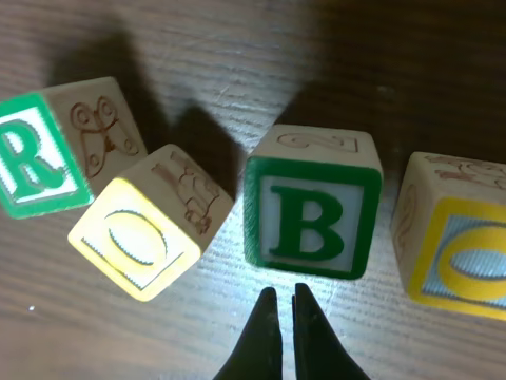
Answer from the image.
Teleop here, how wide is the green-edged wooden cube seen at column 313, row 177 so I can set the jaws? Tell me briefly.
For the green-edged wooden cube seen at column 313, row 177, the width is 1.1 inches.

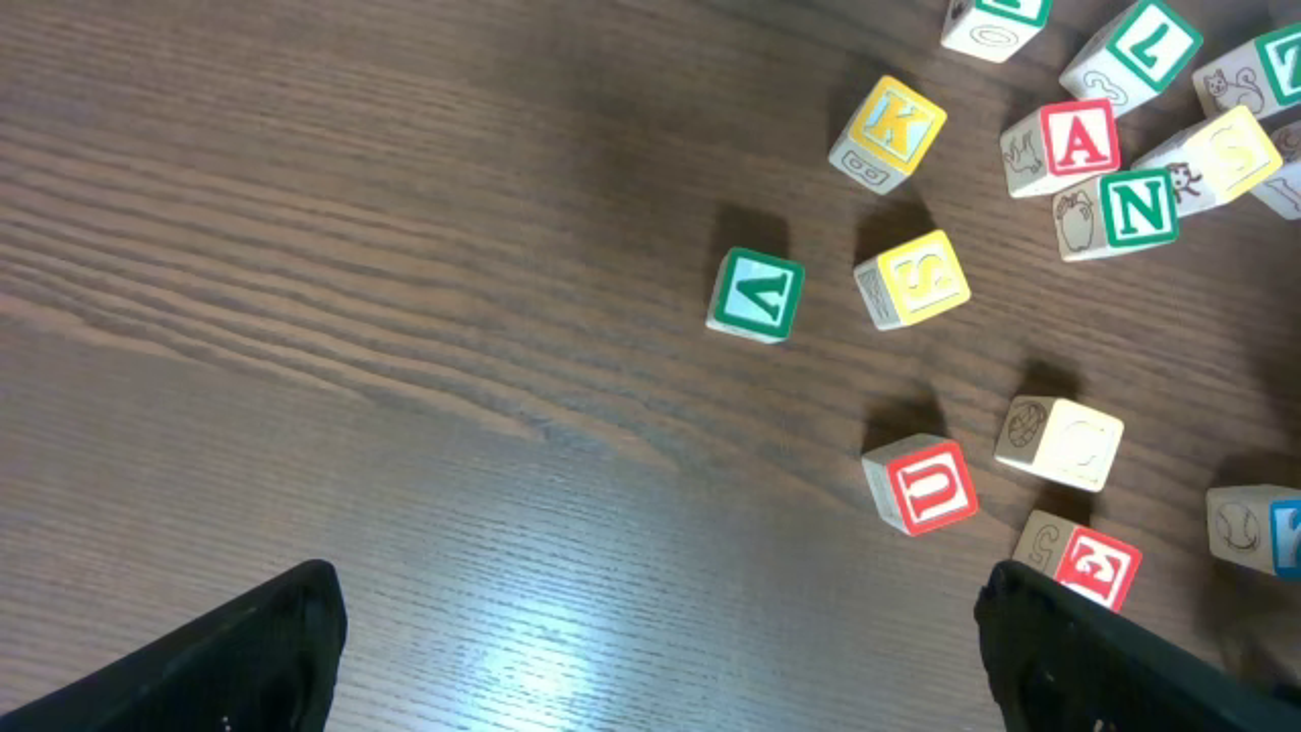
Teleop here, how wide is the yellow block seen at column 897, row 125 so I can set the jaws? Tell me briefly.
For the yellow block seen at column 897, row 125, the width is 1.2 inches.

